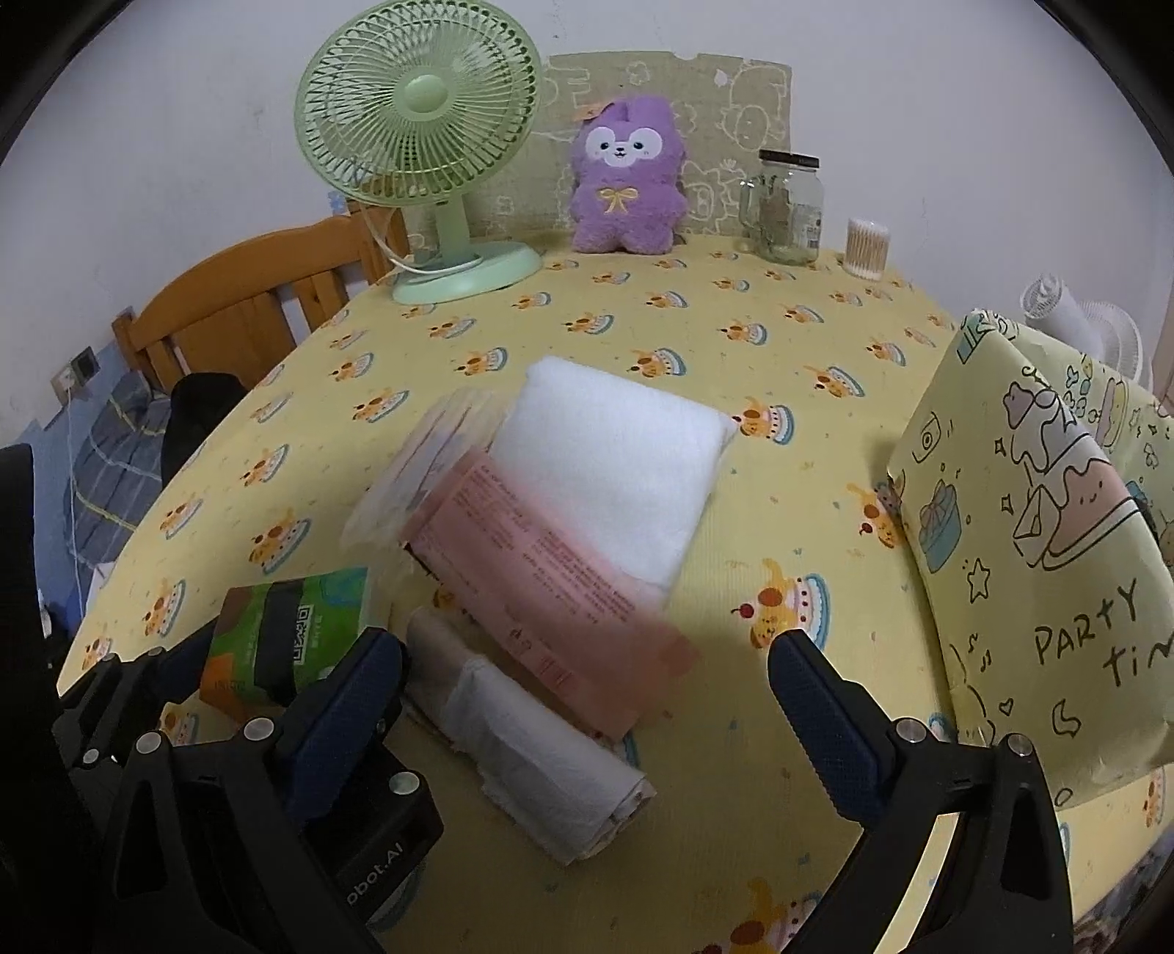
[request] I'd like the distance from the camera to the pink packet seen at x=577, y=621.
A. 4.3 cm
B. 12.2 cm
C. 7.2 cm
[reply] B.
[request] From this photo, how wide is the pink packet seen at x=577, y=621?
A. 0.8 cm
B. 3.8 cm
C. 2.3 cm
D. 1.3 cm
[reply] B.
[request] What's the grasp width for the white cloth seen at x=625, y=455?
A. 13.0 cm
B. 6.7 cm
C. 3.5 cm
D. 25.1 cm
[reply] B.
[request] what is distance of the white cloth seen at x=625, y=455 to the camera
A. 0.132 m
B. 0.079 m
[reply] A.
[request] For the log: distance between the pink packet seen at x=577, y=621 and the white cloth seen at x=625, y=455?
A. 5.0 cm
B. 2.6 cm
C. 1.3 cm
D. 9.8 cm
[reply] A.
